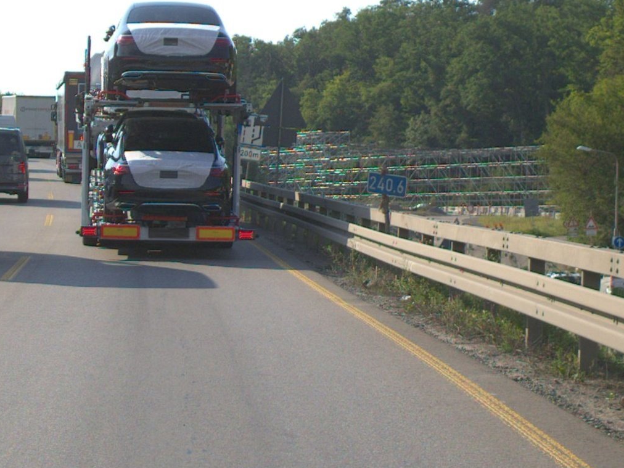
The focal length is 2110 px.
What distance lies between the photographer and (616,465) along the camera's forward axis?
10.4 metres

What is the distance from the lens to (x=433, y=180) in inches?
972

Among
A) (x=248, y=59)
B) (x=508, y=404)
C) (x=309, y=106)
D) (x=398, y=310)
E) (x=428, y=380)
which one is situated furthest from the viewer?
(x=309, y=106)

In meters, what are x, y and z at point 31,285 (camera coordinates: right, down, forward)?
(-3.11, 0.57, 23.40)

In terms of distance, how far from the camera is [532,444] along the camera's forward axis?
36.6ft

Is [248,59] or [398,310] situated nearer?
[398,310]

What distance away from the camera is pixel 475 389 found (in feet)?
44.8

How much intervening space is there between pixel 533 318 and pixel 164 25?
44.7ft

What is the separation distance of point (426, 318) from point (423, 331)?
1.77 meters

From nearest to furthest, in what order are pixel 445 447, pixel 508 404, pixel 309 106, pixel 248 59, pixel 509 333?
pixel 445 447 → pixel 508 404 → pixel 509 333 → pixel 248 59 → pixel 309 106

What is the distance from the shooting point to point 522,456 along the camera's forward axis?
1066 cm

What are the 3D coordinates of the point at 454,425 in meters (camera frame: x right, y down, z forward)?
(0.79, 1.06, 11.86)

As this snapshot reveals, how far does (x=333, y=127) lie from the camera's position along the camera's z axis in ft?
178

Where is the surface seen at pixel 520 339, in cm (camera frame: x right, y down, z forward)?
(166, 84, 1702)

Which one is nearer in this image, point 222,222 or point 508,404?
point 508,404

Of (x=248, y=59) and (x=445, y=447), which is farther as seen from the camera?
(x=248, y=59)

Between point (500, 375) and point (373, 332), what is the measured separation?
347cm

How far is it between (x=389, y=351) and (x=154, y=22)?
14.8 metres

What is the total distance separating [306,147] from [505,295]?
124ft

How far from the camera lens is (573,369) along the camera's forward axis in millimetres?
14541

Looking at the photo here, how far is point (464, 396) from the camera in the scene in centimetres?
1325

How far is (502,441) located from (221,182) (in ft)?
62.0

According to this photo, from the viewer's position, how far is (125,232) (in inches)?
1182
